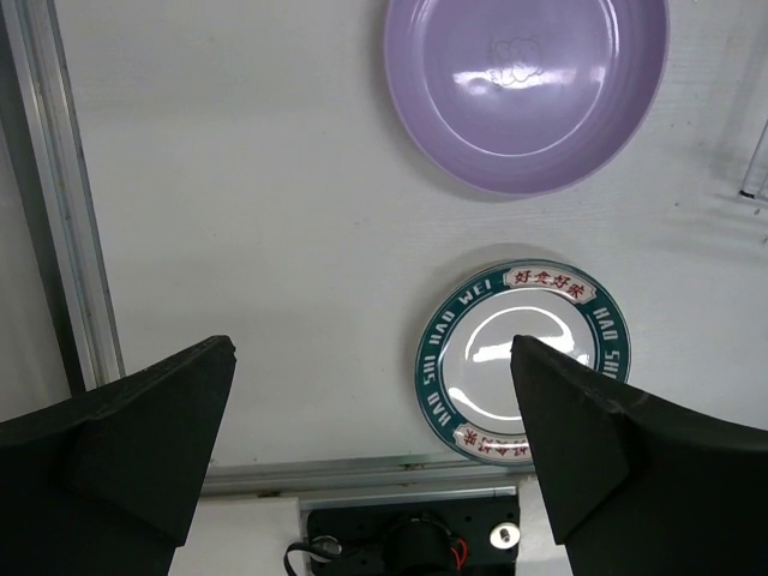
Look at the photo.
> Moving forward 54 cm along where it's aimed, does the hand stay short of the plain lavender round plate seen at (521, 95)? Answer in JSON.
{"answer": false}
> What's the sideways correction so the jaws line up with the plain lavender round plate seen at (521, 95)? In centimetres, please. Answer in JSON. Count right as positive.
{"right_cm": 10.6}
> How far does the hand have to reach forward to get level with the matching teal-rimmed plate seen at (547, 300)? In centimetres, please. Answer in JSON.
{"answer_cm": 15.4}
> Where is the matching teal-rimmed plate seen at (547, 300) left-right relative to the gripper fingers, and how far? In centimetres, please. Answer in JSON. Count right as positive.
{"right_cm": 13.6}
> Do we move right or left to line up with the metal strip seen at (30, 18)? Answer in JSON.
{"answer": "left"}
